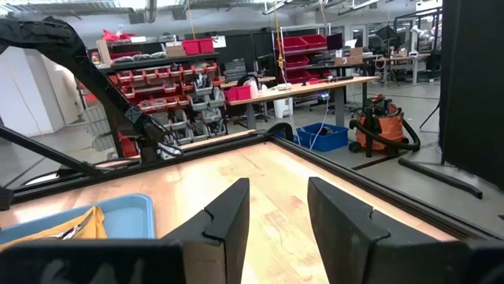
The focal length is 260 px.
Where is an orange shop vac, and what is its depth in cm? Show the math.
Position in the image: (379, 122)
Opposite edges: (383, 95), (384, 150)
Size in the image = sqrt((384 - 383)^2 + (150 - 95)^2) = 55 px
Real size: about 53.9 cm
Depth = focal length * real size / size in the image = 260 * 53.9 / 55 = 254.8 cm
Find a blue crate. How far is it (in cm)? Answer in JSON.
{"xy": [329, 142], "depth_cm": 287.7}
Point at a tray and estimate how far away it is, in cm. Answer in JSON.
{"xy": [127, 209], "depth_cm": 51.0}
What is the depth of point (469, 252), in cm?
3.5
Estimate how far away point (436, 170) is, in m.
2.045
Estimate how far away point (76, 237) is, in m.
0.425
